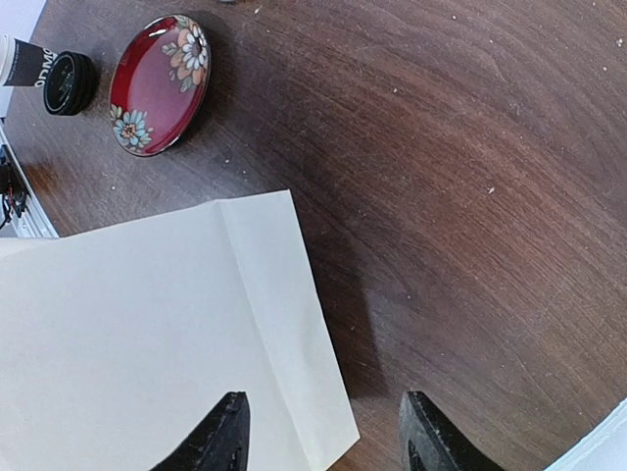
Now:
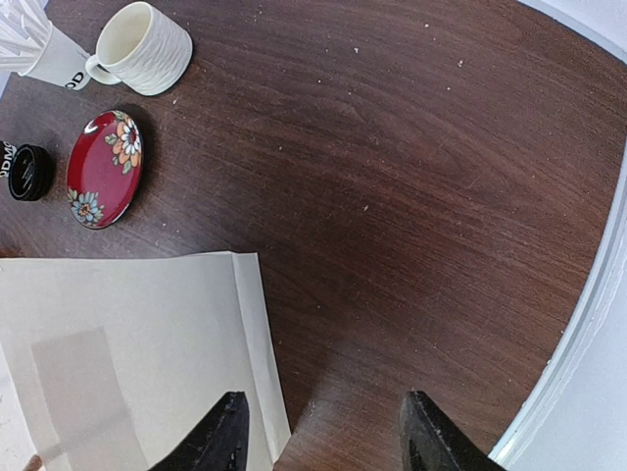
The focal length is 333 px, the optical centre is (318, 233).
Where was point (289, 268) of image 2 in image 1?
[383, 244]
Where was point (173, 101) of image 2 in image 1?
[255, 10]
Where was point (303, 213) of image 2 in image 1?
[413, 179]
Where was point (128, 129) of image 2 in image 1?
[193, 38]
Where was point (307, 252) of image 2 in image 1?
[409, 229]
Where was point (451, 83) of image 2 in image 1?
[608, 63]
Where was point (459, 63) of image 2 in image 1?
[619, 41]
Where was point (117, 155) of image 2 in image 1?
[175, 69]
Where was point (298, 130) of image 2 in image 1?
[421, 73]
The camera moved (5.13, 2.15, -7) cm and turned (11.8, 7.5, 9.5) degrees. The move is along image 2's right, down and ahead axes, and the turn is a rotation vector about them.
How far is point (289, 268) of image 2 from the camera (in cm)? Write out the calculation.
Match in image 1: (383, 244)
Lens distortion: small
Without the rotation = (383, 244) rotated by (-11.8, -7.5, -9.5) degrees = (346, 306)
Disparity in x = 346 - 289 = 57 px
Pixels from centre = 346 - 318 = 28 px
Depth = (focal length * move right - pixels from centre * move ahead) / disparity = (333 * 5.13 - 28 * (-7)) / 57 = (1708.29 - (-196)) / 57 = 1904.29 / 57 = 33.4 cm
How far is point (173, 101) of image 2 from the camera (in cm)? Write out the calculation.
Match in image 1: (255, 10)
Lens distortion: too large to triangulate
Depth: about 36.3 cm
